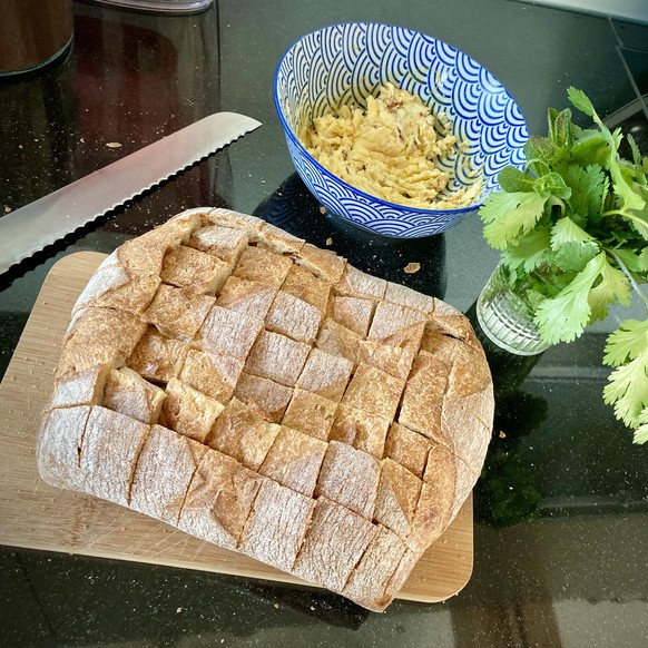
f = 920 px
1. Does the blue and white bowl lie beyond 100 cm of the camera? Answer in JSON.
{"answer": false}
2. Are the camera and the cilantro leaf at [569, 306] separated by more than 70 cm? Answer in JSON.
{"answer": false}
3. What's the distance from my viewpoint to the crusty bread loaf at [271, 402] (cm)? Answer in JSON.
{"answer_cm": 44.1}
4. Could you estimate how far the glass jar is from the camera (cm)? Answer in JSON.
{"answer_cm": 52.7}
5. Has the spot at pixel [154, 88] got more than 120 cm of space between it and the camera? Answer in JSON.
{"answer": false}
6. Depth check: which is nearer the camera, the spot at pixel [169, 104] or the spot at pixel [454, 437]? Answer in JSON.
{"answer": "spot at pixel [454, 437]"}
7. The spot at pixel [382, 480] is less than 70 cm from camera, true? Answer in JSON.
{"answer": true}
